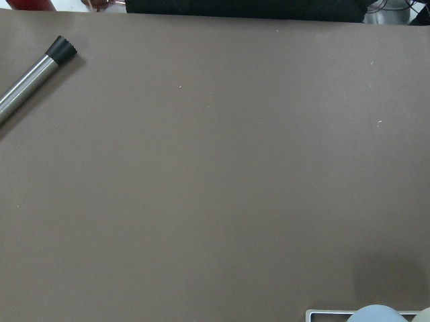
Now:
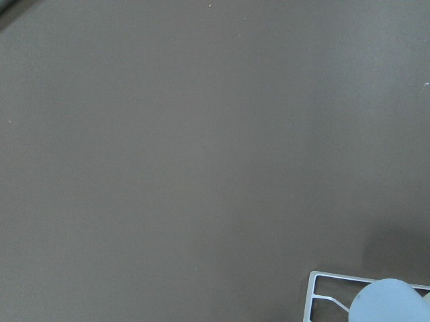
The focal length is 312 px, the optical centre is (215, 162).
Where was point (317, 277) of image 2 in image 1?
[312, 315]
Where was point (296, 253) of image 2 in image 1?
[289, 293]
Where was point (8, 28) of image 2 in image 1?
[15, 129]
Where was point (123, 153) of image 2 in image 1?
[118, 221]
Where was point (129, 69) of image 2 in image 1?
[118, 148]
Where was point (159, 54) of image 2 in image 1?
[142, 132]
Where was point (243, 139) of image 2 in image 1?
[224, 194]
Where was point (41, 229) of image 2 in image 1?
[50, 300]
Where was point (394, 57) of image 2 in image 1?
[345, 104]
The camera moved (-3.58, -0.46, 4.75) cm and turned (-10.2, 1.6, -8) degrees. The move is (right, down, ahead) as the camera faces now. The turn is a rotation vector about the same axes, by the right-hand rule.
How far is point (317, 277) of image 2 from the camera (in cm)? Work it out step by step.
Same point in image 1: (312, 315)
Lens distortion: small
With the camera's turn undone = (312, 315) rotated by (10.2, -1.6, 8) degrees = (279, 261)
Parallax in x = 279 - 317 = -38 px
Pixels from centre = 279 - 215 = 64 px
Depth = (focal length × move right - pixels from centre × move ahead) / parallax = (312 × (-3.58) - 64 × 4.75) / (-38) = (-1116.96 - 304) / (-38) = -1420.96 / (-38) = 37.4 cm
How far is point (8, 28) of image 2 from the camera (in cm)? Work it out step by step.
Same point in image 1: (15, 129)
Lens distortion: small
With the camera's turn undone = (15, 129) rotated by (10.2, -1.6, 8) degrees = (4, 40)
Parallax in y = 40 - 28 = 12 px
Pixels from centre = 40 - 162 = -122 px
Depth = (focal length × move down - pixels from centre × move ahead) / parallax = (312 × (-0.46) - (-122) × 4.75) / 12 = (-143.52 - (-579.5)) / 12 = 435.98 / 12 = 36.3 cm
